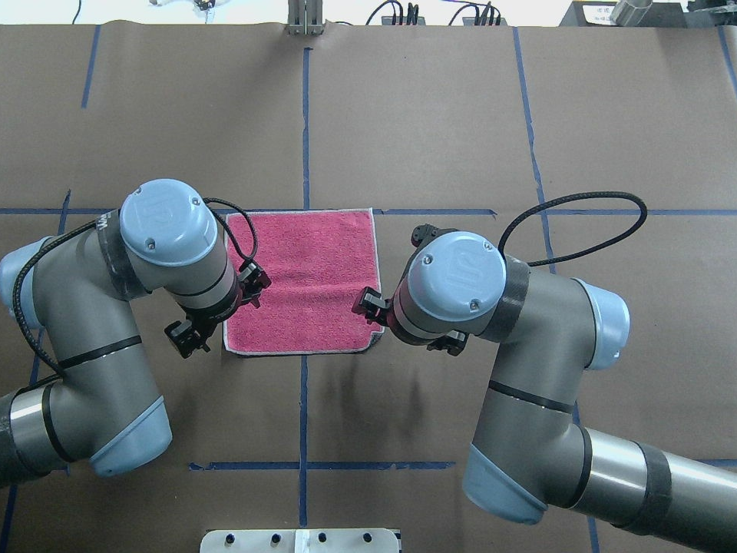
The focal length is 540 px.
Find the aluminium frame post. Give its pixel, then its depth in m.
(304, 17), 0.989 m
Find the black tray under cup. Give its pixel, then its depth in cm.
(580, 14), 110.4 cm
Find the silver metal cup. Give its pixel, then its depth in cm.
(626, 13), 107.5 cm
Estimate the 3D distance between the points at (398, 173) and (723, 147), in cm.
57.8
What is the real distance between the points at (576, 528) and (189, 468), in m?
0.538
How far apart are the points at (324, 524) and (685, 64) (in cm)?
104.8
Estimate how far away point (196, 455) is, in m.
0.761
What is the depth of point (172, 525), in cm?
72.9
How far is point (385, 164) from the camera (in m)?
0.931
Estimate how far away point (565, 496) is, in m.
0.465
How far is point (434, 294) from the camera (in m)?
0.455
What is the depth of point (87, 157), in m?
0.930
